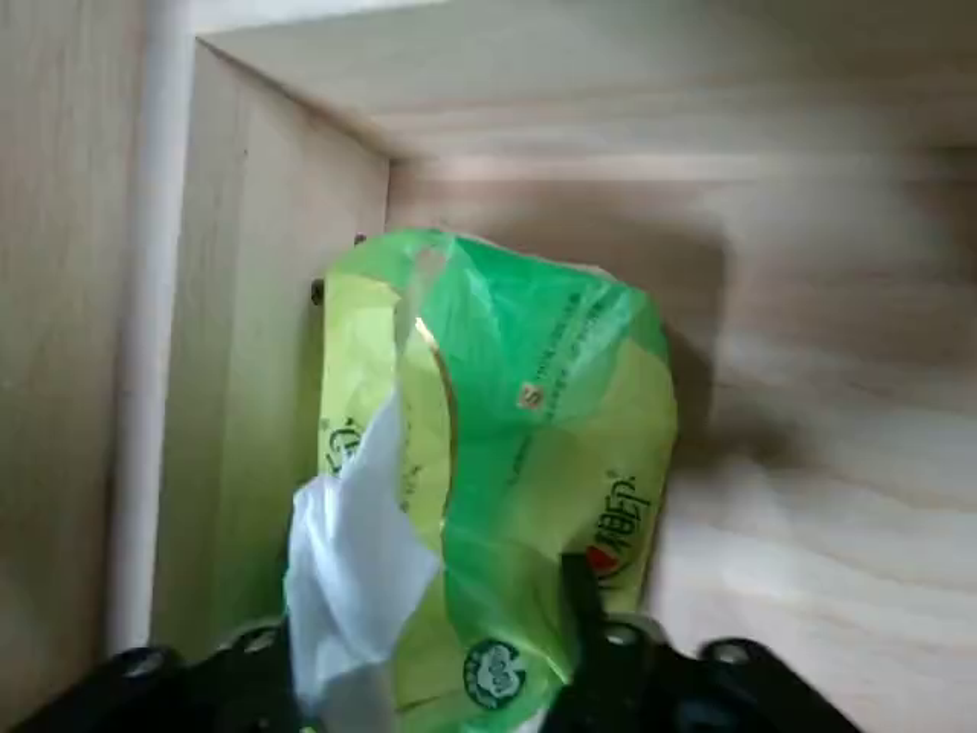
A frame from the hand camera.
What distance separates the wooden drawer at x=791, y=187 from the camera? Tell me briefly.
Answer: In camera coordinates, the wooden drawer at x=791, y=187 has a depth of 16.4 centimetres.
